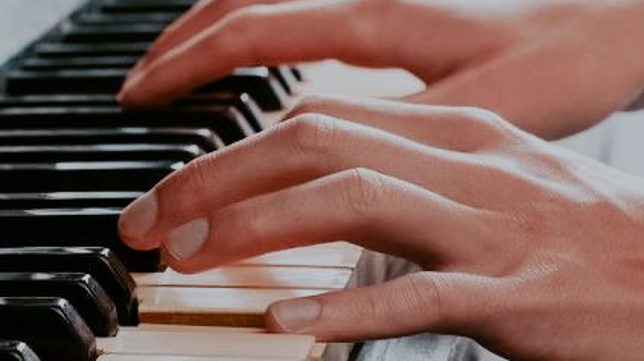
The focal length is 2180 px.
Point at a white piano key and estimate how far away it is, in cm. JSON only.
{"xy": [253, 277], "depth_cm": 52.8}
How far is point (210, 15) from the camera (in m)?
0.670
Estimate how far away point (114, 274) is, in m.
0.517
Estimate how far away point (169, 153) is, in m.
0.594
